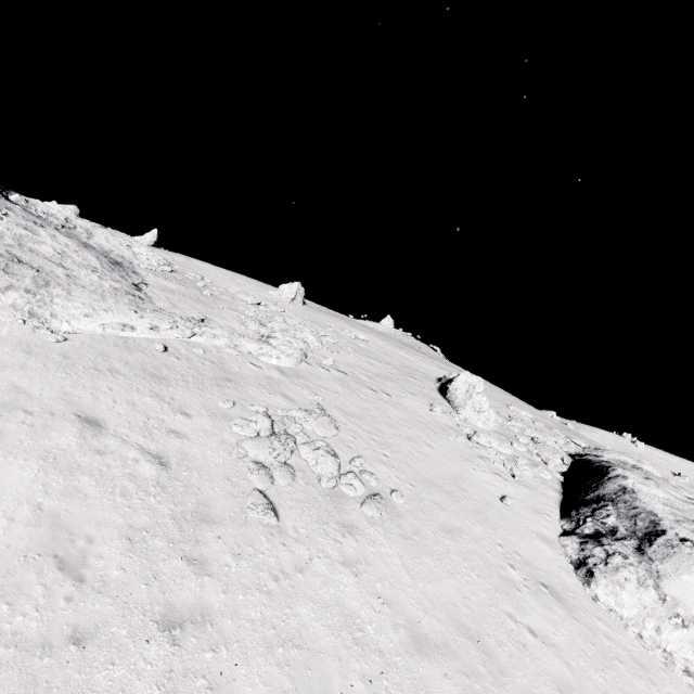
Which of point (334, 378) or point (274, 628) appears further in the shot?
point (334, 378)

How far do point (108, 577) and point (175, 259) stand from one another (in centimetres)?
3634

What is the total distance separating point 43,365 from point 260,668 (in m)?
10.7

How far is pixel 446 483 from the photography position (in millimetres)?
14211

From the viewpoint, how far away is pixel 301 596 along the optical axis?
25.4 feet

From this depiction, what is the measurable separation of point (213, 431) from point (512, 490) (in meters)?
13.2

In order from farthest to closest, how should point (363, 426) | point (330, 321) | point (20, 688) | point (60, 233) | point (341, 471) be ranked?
point (330, 321) > point (60, 233) > point (363, 426) > point (341, 471) > point (20, 688)

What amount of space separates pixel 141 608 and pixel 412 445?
11.8 meters

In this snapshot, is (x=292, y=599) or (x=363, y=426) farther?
(x=363, y=426)

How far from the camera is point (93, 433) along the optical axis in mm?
9422

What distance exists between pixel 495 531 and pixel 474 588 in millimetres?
3187

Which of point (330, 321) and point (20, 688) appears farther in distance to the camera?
point (330, 321)

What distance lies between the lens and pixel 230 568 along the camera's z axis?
7648mm

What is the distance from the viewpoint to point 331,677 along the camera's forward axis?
6621 mm

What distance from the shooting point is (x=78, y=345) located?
12859 millimetres

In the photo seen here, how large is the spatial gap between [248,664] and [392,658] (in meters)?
3.07

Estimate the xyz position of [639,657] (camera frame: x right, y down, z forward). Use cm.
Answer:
(851, 904, 1010)

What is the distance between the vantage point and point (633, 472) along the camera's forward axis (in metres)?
17.5

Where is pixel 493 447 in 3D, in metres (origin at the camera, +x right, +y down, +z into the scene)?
(8.10, 5.53, 19.14)

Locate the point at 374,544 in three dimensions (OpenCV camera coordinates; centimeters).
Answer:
(79, 563, 987)

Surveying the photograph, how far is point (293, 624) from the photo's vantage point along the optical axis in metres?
7.16

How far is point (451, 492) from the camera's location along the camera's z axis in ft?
45.1

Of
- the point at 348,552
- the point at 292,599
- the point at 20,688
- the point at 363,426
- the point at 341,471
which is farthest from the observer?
the point at 363,426
